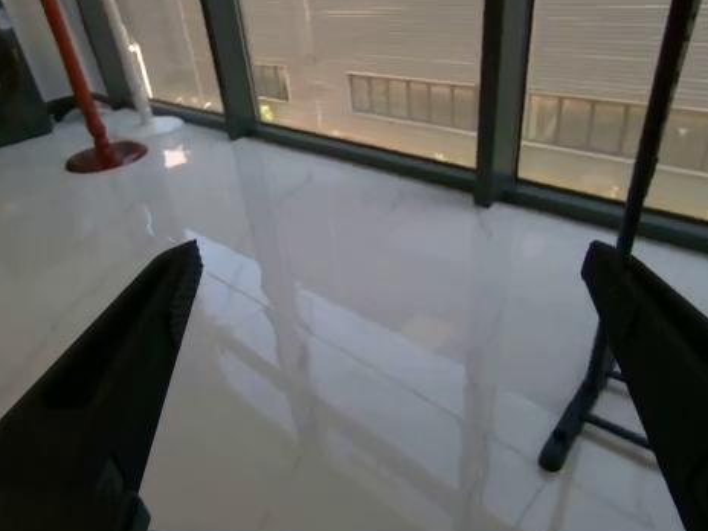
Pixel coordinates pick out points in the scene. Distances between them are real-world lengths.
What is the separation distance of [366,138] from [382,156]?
177 millimetres

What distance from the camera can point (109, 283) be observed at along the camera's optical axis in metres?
1.382

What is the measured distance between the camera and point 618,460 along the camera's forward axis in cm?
87.5

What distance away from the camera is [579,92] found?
1.476m

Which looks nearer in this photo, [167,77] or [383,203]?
[383,203]

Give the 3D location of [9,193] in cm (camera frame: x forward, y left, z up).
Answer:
(202.2, 141.7, 29.8)

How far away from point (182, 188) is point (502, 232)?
3.968 feet

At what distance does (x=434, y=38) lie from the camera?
5.556ft

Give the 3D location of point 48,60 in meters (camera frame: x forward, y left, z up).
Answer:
(2.809, 1.746, 1.171)

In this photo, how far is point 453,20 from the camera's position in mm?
1612

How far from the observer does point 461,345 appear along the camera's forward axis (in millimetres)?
1134

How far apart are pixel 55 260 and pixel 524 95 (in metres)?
1.539

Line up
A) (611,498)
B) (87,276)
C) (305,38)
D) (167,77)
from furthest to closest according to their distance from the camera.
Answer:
(167,77) > (305,38) > (87,276) > (611,498)

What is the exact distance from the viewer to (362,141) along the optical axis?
6.996 ft

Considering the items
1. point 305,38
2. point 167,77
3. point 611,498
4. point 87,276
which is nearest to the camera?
point 611,498

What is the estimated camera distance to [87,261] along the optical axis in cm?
148.9

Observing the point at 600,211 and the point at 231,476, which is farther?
the point at 600,211

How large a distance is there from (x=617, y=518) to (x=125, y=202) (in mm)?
1767

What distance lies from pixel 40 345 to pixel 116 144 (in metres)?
1.554

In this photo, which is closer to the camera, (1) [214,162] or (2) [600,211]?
(2) [600,211]

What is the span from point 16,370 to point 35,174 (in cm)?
140.2

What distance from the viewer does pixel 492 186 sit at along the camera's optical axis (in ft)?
5.427

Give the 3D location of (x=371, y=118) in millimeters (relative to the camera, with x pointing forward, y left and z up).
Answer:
(2042, -68, 598)
